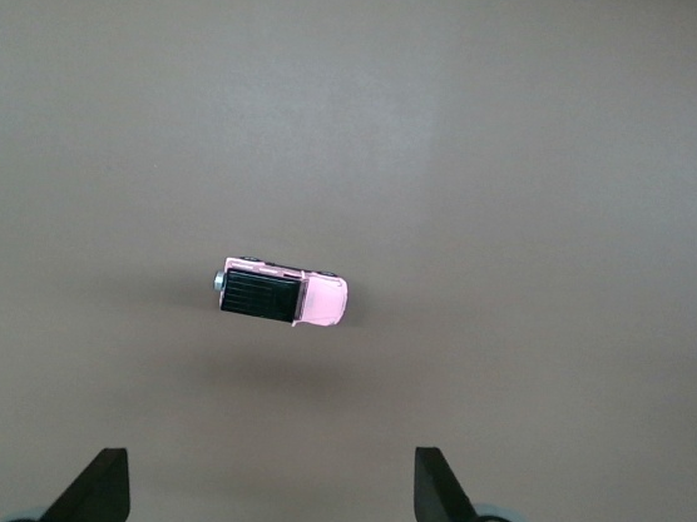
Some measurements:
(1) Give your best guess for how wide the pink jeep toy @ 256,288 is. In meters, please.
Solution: approx. 0.05 meters
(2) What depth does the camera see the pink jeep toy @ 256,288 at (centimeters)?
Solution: approx. 46 centimeters
